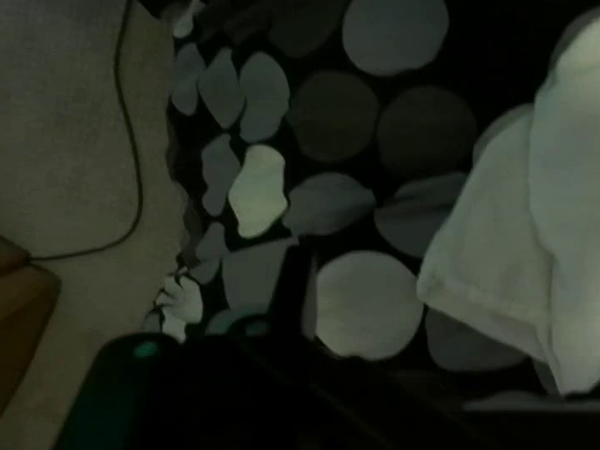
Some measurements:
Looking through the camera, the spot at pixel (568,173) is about 17.0 inches away.
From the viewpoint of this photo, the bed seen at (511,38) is 17.7 inches away.
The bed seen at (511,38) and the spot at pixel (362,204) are 6.8 inches apart.
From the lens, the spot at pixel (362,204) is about 19.5 inches away.
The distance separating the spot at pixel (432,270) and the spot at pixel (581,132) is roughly 5.8 inches.
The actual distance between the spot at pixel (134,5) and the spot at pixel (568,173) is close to 40.0 inches.
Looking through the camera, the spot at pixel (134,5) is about 47.9 inches away.
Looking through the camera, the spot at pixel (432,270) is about 17.6 inches away.
